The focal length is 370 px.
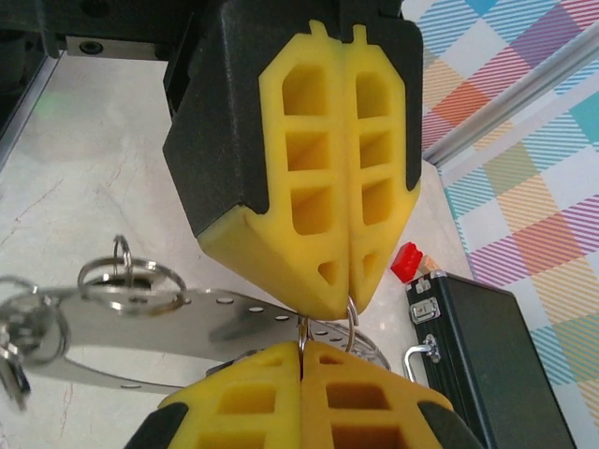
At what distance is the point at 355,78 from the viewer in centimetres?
7.9

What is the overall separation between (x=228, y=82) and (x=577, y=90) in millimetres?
831

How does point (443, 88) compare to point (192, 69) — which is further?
point (443, 88)

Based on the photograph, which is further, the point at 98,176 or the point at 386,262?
the point at 98,176

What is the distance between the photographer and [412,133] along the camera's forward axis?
9.0 centimetres

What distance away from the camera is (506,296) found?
573mm

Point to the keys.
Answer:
(13, 351)

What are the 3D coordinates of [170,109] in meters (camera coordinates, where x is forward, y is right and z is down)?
(0.115, -0.039, -0.037)

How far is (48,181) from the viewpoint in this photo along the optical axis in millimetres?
315

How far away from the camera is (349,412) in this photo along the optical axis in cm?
6.1

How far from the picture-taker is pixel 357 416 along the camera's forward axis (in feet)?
0.196

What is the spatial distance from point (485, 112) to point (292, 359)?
848 millimetres

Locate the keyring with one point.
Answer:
(135, 296)

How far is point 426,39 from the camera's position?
2.106 feet

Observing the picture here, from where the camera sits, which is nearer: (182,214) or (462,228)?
(182,214)

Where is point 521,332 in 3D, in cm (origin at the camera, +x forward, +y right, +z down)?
(54.5, 33.9, 16.0)

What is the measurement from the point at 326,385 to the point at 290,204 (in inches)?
1.40

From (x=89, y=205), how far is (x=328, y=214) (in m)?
0.311

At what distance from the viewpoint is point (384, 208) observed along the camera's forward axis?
91mm
